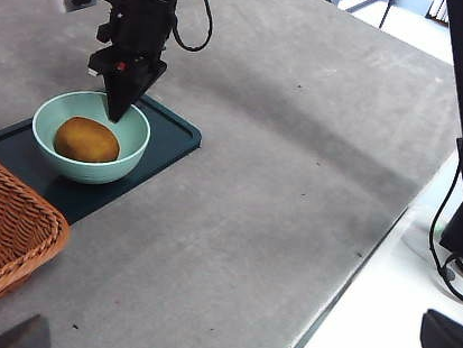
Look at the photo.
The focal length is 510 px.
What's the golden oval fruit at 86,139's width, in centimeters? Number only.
7.0
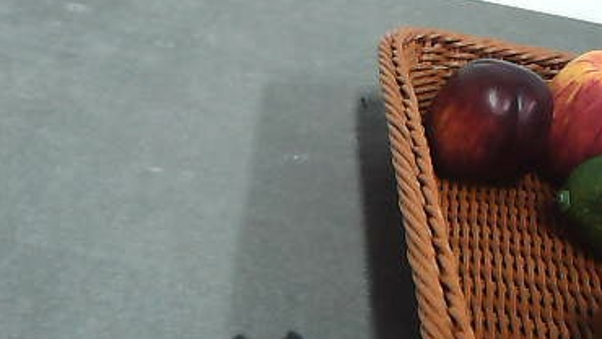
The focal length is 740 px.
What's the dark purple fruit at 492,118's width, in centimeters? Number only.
6.0
